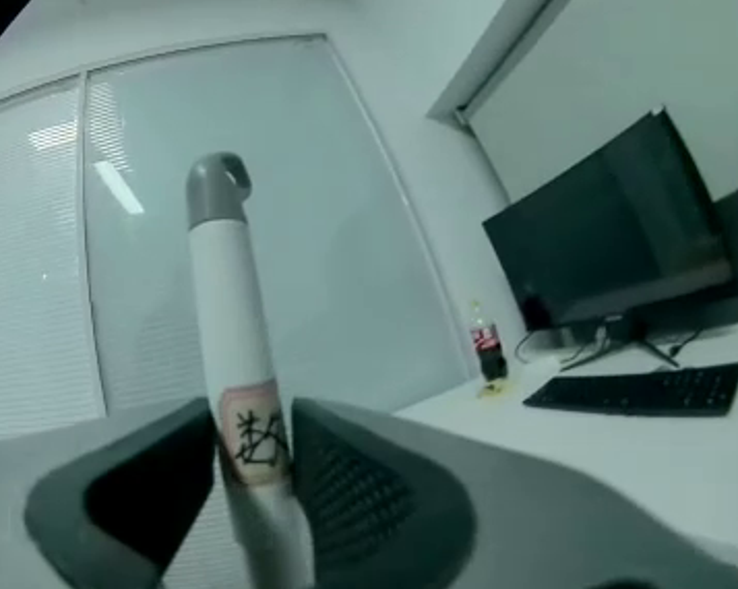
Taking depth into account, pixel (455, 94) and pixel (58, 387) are 1.792 metres apart.
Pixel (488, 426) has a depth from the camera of 0.701 metres.
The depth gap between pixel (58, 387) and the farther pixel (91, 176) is 0.110 metres.
